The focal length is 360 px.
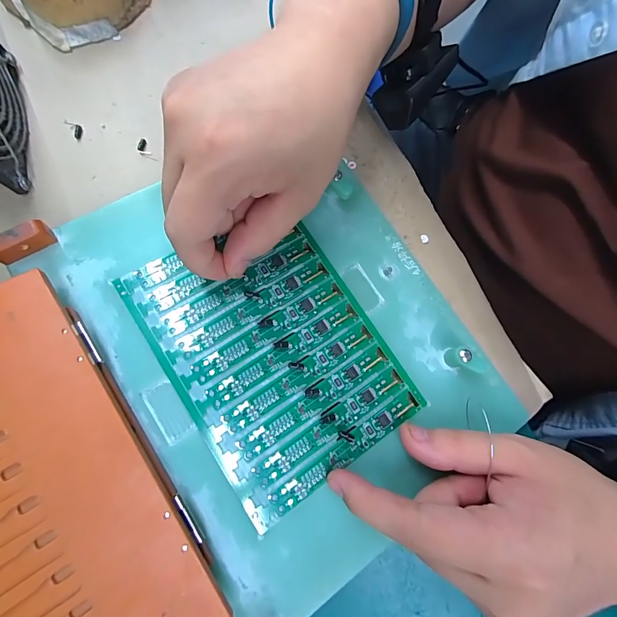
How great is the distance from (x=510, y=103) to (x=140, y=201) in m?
0.297

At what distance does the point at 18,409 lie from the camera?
0.546ft

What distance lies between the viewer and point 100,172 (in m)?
0.261

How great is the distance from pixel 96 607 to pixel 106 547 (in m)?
0.022

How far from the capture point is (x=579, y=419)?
0.335 metres

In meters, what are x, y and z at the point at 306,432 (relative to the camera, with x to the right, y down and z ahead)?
(-0.001, 0.071, 0.204)

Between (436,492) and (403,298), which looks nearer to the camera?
(436,492)

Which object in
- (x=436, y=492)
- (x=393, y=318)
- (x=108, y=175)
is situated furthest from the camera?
(x=108, y=175)

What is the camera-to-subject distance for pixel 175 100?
0.503ft

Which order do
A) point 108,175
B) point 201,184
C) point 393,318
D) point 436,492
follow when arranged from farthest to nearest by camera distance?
point 108,175
point 393,318
point 436,492
point 201,184

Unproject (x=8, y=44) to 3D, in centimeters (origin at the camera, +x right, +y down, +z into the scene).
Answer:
(-23.7, -20.8, 28.1)

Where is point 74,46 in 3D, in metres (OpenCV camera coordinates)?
(-0.183, -0.205, 0.279)

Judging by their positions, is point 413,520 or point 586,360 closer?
point 413,520

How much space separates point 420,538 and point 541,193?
241mm

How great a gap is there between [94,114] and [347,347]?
0.845 ft

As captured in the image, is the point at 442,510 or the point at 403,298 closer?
the point at 442,510

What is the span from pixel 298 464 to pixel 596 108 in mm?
267

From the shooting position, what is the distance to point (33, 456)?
0.537 ft

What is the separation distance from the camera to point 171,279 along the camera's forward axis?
21.5cm

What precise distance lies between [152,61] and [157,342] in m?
0.225

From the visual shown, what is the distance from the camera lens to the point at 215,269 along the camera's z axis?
19.6cm

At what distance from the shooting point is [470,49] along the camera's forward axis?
358mm

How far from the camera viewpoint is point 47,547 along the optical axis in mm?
154
